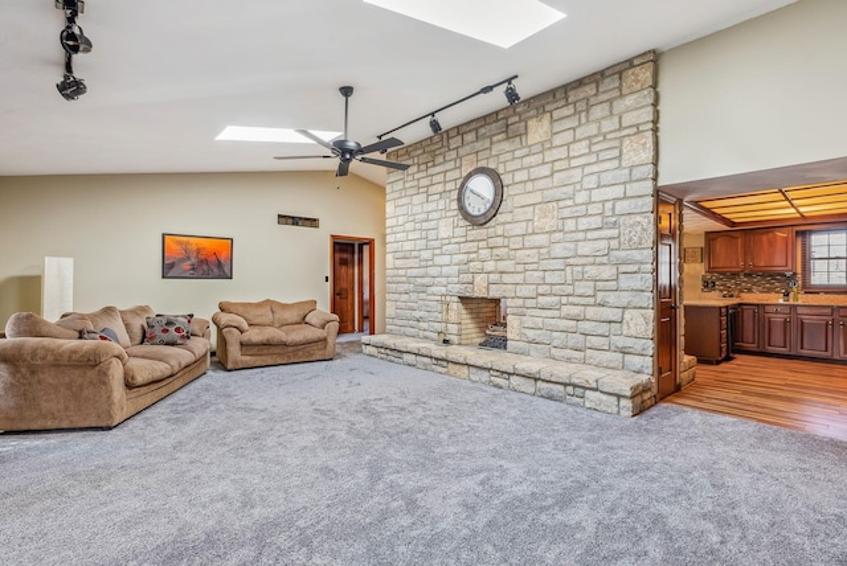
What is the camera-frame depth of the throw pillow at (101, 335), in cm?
365.7
